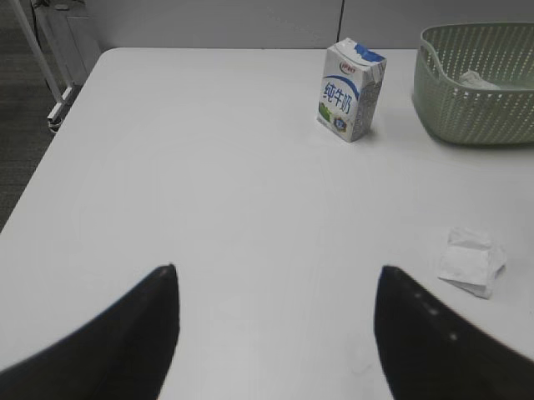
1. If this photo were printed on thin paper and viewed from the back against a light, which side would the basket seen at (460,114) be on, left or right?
left
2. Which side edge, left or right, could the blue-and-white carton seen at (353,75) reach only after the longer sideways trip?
left
